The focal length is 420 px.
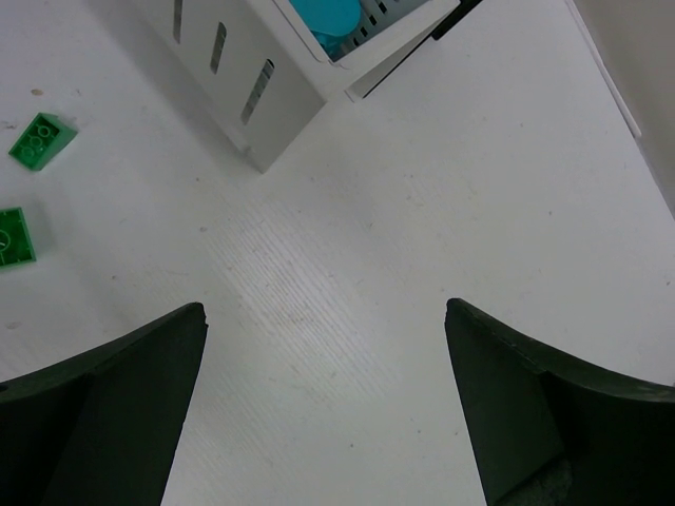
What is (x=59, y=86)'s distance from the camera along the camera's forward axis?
10.30 inches

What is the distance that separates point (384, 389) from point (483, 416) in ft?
0.766

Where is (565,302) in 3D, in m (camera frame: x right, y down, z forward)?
(0.228, 0.046, 0.418)

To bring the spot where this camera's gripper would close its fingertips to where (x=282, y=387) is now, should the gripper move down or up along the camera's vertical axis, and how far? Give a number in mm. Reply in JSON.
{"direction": "down", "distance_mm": 77}

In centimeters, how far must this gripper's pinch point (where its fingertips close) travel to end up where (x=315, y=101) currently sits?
10.3

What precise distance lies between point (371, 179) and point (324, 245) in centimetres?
6.9

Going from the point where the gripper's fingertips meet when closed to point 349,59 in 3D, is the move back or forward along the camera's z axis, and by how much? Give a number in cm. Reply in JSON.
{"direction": "forward", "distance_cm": 4.6}

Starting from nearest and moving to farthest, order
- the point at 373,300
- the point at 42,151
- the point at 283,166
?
the point at 42,151 < the point at 283,166 < the point at 373,300

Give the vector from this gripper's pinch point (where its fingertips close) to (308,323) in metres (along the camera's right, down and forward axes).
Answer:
(-0.018, 0.031, 0.165)

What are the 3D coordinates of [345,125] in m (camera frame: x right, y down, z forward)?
(0.005, -0.105, 0.337)

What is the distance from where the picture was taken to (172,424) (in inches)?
4.66

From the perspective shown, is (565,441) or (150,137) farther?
(150,137)

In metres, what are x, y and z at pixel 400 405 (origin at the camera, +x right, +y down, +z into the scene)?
(0.049, 0.122, 0.339)

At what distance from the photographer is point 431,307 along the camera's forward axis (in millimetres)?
357

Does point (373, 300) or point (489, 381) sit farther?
point (373, 300)

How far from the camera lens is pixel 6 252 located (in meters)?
0.229

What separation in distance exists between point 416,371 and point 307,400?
96mm

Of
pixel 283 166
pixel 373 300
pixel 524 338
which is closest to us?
pixel 524 338

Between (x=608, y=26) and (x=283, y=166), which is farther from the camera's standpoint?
(x=608, y=26)

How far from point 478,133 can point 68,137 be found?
12.96 inches

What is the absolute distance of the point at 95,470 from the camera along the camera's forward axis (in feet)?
0.268

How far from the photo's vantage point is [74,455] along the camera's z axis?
0.075 metres

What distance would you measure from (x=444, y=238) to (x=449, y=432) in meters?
0.167

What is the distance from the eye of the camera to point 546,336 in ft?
1.329

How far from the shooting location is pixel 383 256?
34.2 centimetres

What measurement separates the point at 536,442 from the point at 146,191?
271 mm

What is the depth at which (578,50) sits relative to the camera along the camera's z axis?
45.1 cm
